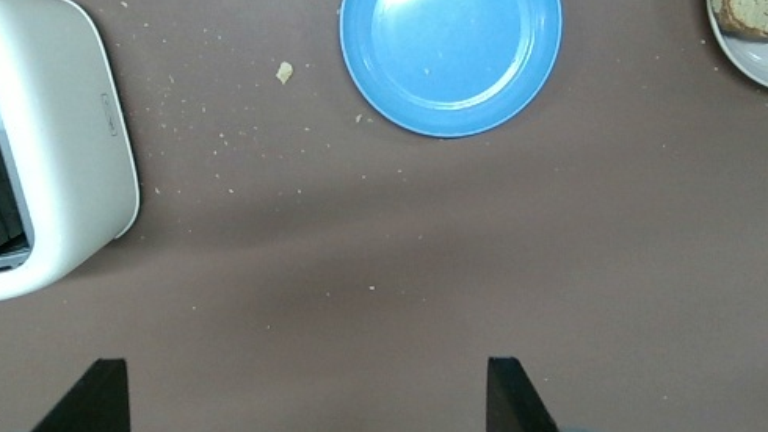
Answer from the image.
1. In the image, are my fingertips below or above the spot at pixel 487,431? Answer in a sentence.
In the image, the fingertips are above the spot at pixel 487,431.
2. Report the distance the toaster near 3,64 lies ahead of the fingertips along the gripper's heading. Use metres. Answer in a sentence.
The toaster near 3,64 is 0.246 m ahead.
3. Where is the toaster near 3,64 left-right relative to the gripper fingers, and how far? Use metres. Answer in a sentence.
I'd say 0.219 m left.
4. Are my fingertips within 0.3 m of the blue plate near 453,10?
no
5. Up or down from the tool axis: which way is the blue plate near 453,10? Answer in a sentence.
Move up.
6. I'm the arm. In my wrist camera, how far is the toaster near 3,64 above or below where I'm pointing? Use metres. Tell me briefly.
About 0.092 m up.
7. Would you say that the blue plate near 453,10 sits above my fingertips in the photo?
Yes.
